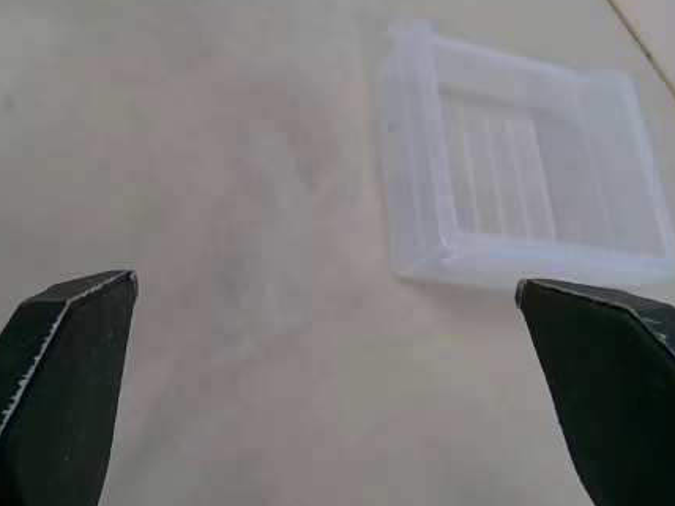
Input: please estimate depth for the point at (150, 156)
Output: 21.0 cm
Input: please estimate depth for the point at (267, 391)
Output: 19.7 cm
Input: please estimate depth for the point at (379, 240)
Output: 23.7 cm
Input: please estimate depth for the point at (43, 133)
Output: 19.6 cm
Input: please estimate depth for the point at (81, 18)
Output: 21.7 cm
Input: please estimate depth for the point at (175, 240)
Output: 20.3 cm
